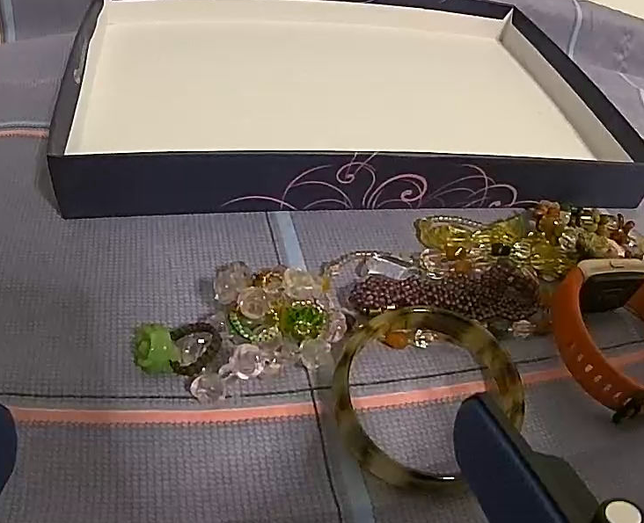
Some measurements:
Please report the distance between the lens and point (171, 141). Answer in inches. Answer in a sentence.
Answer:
It's 9.3in away.
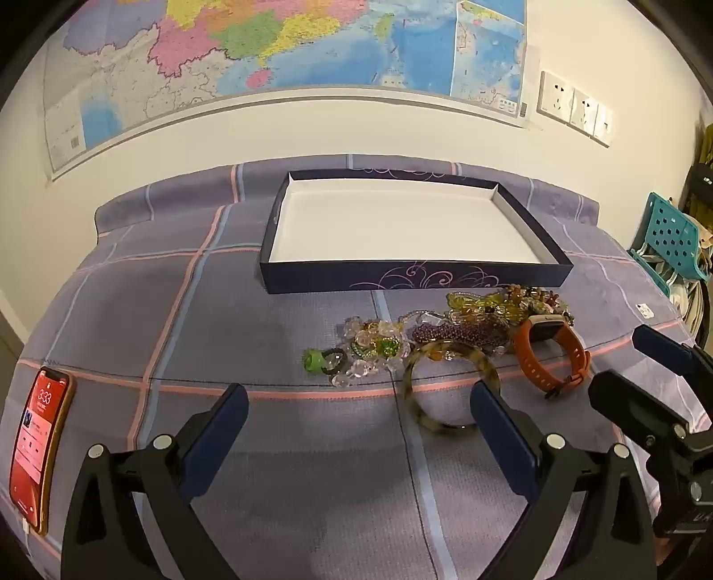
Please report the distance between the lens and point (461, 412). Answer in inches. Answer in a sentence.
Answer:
It's 5.8in away.
